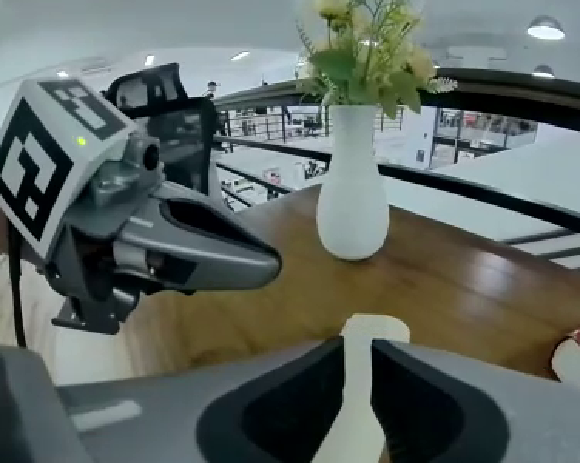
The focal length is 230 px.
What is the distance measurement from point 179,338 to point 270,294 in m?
0.11

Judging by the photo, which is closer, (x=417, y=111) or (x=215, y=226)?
(x=215, y=226)

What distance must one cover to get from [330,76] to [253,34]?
15.582 feet

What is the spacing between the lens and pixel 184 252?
0.14 metres

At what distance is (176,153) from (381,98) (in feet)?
2.70

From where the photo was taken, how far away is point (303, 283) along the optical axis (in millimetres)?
292

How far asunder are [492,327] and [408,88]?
274 millimetres

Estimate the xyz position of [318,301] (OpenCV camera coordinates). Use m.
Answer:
(0.030, 0.080, 0.260)

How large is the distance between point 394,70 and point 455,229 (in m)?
0.29

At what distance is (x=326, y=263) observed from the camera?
31.8 centimetres

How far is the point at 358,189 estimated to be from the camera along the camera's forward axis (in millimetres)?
259

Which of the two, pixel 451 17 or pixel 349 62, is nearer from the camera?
pixel 349 62

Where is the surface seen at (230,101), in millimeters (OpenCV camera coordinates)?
(-302, -597, 1032)

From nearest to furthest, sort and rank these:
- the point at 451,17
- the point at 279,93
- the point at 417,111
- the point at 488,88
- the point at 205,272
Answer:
the point at 205,272 < the point at 417,111 < the point at 488,88 < the point at 279,93 < the point at 451,17

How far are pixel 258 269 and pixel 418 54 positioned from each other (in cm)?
26.3

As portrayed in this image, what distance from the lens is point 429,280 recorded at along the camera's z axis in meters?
0.25

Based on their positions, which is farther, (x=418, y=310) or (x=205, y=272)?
(x=418, y=310)

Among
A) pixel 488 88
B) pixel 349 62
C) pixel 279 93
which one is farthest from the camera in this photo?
pixel 279 93

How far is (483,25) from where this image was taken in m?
2.52

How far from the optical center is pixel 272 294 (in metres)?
0.28

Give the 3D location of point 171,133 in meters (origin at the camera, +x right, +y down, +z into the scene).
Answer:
(-0.443, -0.345, 0.816)

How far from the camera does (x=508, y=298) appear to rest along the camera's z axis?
0.19 metres

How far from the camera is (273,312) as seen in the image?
25.7 centimetres
